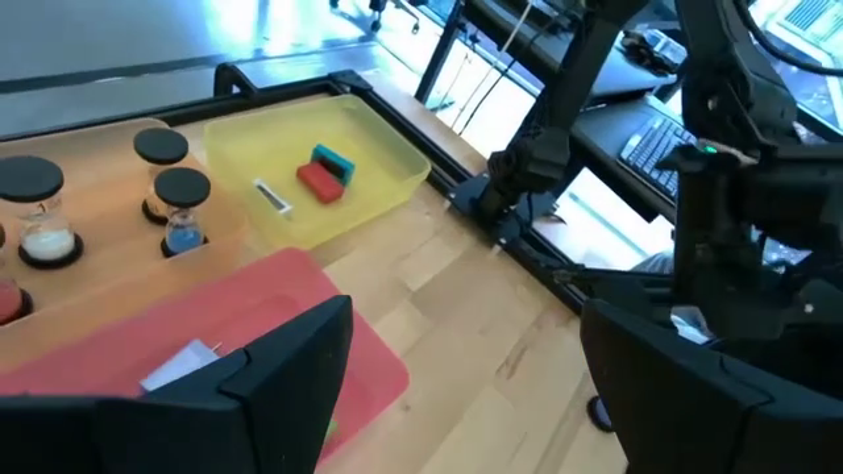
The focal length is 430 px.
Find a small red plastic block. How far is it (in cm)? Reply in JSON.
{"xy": [318, 178], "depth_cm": 59.0}
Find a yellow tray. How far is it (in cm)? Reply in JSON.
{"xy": [261, 142], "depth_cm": 59.2}
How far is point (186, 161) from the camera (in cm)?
44.4
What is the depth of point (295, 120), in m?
0.620
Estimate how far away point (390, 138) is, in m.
0.679
